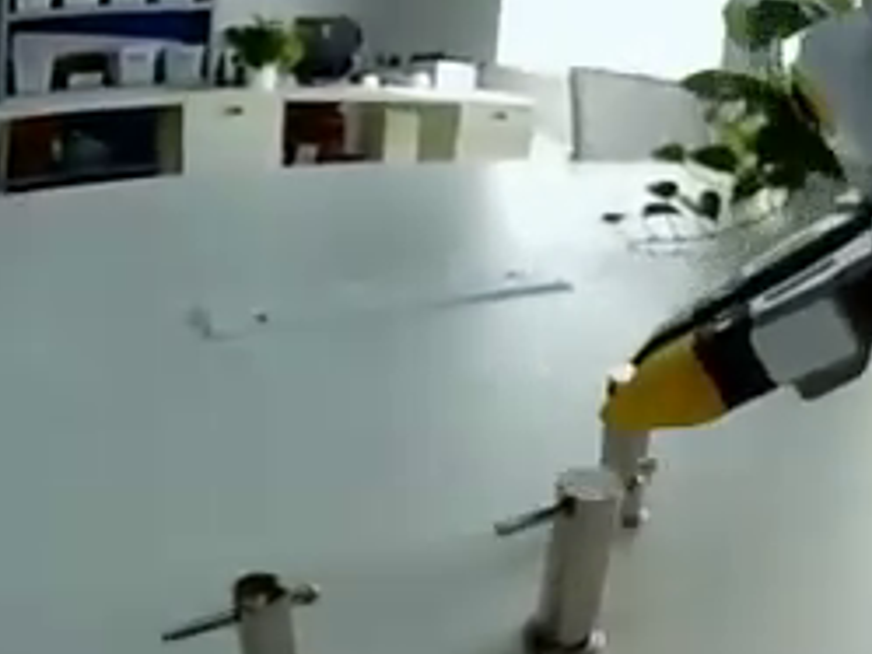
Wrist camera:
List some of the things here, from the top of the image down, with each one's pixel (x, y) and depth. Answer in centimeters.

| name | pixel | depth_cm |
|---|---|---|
| green potted plant | [267, 47] | 291.5 |
| white storage bin | [134, 64] | 412.1 |
| white storage bin | [183, 64] | 430.2 |
| metal cylinder | [625, 452] | 28.9 |

